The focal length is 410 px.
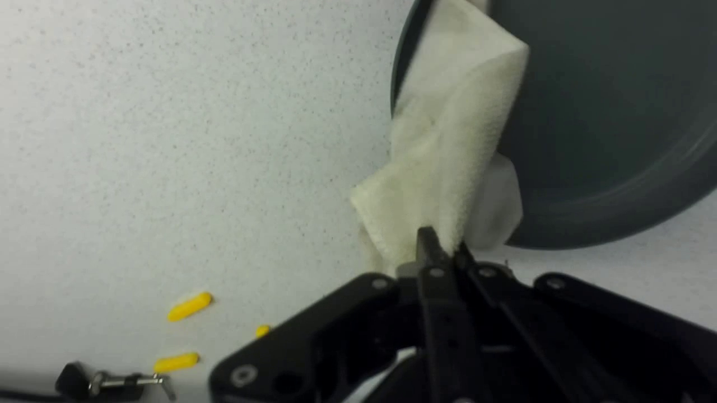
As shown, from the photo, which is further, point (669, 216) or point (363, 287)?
point (669, 216)

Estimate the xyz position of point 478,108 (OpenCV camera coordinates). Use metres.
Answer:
(0.044, -0.035, 0.154)

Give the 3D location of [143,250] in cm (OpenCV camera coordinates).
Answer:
(-21.2, 4.7, 40.2)

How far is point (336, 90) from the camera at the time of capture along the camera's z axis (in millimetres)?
311

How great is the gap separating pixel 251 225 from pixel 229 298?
3.85 inches

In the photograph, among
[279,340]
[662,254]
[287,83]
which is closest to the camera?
[279,340]

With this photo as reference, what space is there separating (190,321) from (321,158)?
0.25 metres

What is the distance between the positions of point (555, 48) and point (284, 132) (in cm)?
20.6

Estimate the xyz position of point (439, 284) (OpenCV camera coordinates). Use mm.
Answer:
(23, 24, 121)

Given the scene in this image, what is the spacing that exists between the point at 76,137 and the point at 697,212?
521mm

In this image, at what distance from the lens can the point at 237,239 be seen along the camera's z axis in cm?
38.7

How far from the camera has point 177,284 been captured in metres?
0.42

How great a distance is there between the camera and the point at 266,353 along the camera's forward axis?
92mm

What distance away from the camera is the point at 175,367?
18.67 inches

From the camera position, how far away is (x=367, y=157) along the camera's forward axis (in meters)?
0.34

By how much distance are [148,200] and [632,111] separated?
40.1cm

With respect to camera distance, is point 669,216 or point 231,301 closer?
point 669,216

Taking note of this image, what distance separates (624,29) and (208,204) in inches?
13.60

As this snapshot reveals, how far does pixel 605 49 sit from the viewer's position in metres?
0.28

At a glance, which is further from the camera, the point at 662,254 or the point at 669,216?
the point at 662,254

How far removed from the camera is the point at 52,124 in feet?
1.12

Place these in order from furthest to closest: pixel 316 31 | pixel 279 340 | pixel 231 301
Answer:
pixel 231 301 → pixel 316 31 → pixel 279 340

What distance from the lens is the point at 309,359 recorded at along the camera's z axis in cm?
9.2
